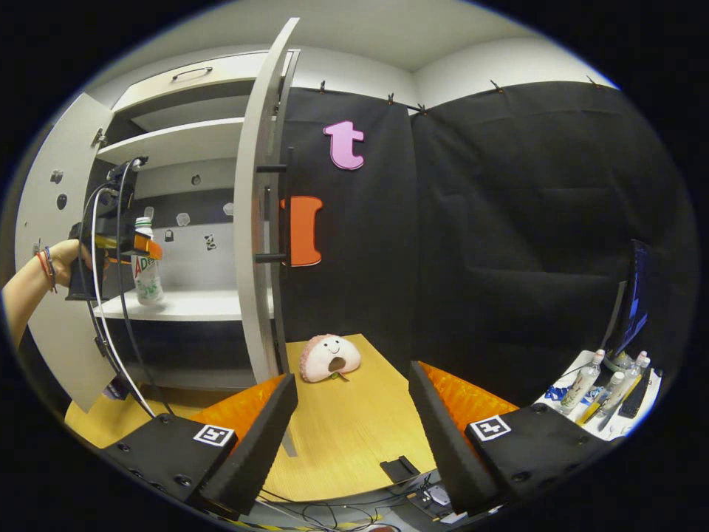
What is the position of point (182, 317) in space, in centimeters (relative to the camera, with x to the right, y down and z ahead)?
(-37.2, 12.4, 39.9)

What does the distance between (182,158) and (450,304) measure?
126.7 cm

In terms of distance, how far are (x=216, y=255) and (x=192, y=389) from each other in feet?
1.583

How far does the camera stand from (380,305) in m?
1.165

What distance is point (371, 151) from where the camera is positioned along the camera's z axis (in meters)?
1.033

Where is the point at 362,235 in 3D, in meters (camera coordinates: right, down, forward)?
(0.036, -0.160, 1.077)

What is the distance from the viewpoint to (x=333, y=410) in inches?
24.11

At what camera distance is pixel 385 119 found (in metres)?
1.033

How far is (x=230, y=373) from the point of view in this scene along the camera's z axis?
1.806 ft

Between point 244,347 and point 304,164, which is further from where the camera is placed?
point 304,164

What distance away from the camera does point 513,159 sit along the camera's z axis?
0.669 m

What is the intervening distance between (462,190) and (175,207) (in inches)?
44.58

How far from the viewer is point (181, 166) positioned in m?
0.569

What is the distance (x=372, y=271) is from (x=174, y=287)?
2.805 feet

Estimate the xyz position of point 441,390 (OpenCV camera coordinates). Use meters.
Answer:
(0.048, 0.075, 0.104)

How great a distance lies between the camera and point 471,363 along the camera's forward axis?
916mm

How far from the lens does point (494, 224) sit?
0.814 meters

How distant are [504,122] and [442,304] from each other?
0.992m

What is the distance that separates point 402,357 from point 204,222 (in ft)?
4.135

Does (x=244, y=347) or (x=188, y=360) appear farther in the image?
(x=244, y=347)

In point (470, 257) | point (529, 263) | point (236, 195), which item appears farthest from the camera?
point (470, 257)

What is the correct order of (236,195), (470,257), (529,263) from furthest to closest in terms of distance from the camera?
(470,257), (529,263), (236,195)

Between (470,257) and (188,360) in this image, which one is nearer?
(188,360)
